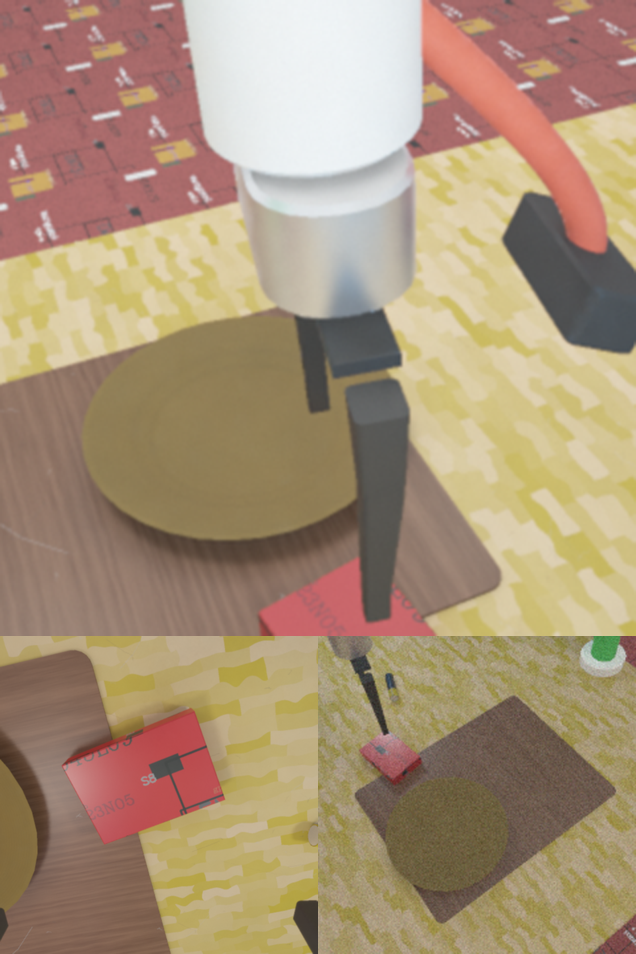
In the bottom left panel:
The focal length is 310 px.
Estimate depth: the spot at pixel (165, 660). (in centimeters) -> 20.7
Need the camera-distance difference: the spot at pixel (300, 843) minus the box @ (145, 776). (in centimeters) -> 5.0
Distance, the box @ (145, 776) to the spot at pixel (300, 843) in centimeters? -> 15.0
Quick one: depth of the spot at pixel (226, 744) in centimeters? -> 22.9
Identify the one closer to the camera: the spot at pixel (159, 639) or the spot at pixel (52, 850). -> spot at pixel (159, 639)
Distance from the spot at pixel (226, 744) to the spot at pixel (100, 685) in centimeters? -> 10.0
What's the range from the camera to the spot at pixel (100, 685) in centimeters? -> 21.2
